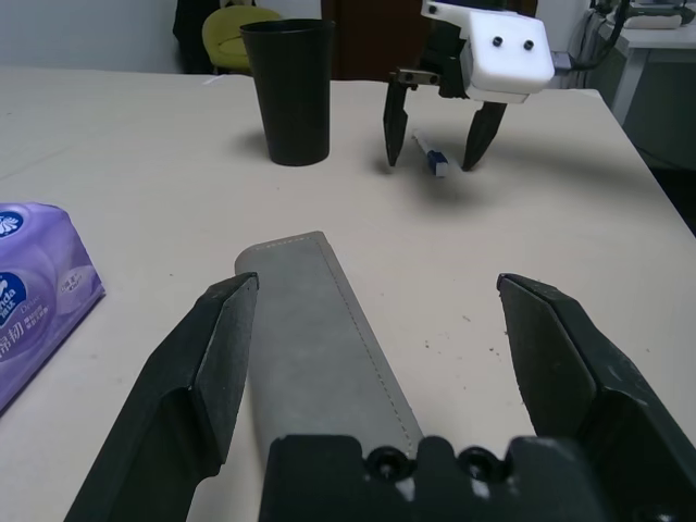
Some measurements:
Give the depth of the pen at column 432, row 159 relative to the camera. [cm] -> 40.9
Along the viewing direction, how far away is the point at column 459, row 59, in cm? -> 32.1
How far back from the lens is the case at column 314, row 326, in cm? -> 21.2
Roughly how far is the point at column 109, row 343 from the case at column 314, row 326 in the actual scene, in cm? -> 12.0
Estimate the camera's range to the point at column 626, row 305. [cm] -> 24.9
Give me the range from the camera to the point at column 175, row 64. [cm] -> 206.6
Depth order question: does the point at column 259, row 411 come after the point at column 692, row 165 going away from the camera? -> No
